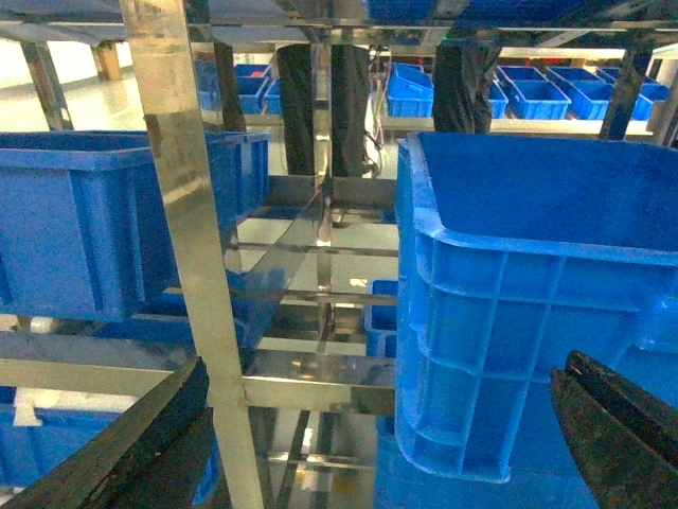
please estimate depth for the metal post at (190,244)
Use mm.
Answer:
320 millimetres or so.
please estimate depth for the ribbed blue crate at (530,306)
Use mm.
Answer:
220 millimetres or so.
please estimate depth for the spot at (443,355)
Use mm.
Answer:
244 millimetres or so.
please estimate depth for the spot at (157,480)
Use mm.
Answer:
78 millimetres or so.
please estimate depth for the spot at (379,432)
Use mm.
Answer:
628 millimetres or so.
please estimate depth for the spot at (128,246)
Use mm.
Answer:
445 millimetres or so.
